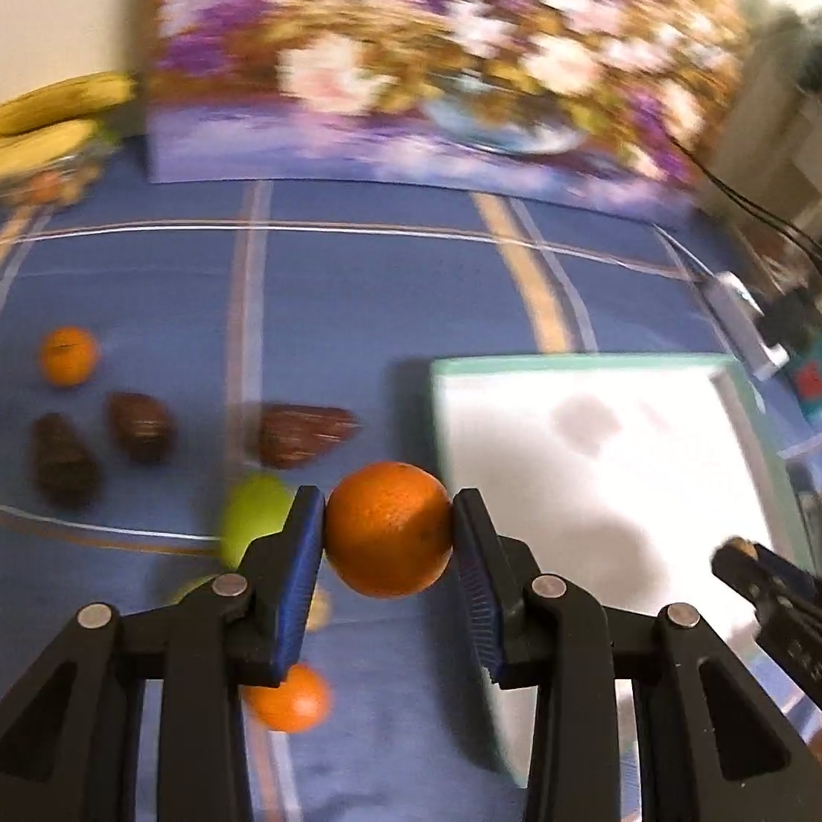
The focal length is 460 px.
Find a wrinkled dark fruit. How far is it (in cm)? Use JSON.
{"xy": [294, 433], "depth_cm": 21.9}
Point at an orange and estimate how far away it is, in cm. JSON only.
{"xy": [389, 531], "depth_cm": 10.6}
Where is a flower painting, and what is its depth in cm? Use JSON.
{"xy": [555, 13], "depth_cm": 27.1}
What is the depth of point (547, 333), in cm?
30.5
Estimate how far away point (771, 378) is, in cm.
35.5
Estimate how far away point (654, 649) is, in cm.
5.9
